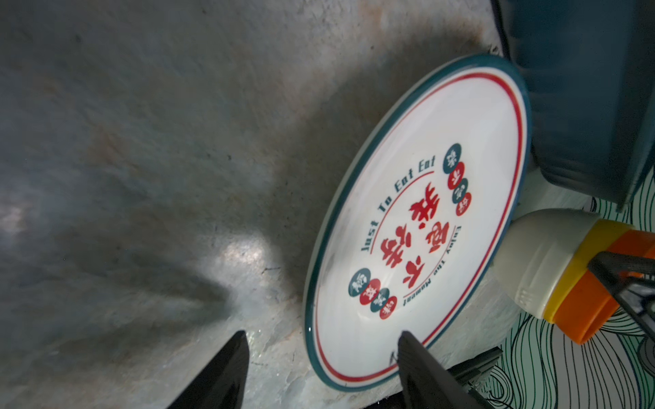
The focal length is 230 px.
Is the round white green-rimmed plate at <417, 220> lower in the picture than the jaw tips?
No.
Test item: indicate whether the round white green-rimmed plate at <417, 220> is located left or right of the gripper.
Easy: right.
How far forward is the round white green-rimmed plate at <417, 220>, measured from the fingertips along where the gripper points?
That'd be 7.0 cm.
